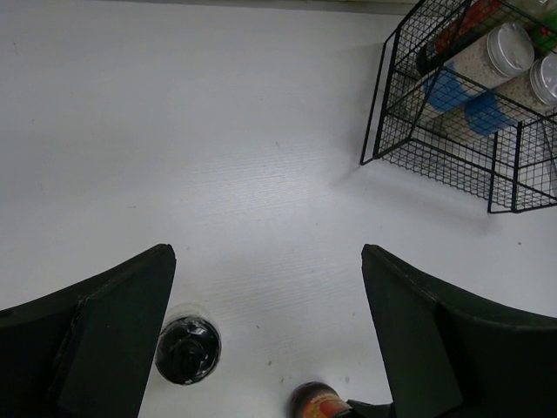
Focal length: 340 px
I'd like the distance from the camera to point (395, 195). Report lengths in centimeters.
51 centimeters.
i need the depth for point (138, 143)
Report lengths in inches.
16 inches.
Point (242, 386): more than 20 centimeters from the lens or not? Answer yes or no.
Yes.
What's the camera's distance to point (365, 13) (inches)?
22 inches.
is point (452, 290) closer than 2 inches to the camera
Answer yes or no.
No.
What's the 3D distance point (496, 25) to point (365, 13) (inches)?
9 inches.
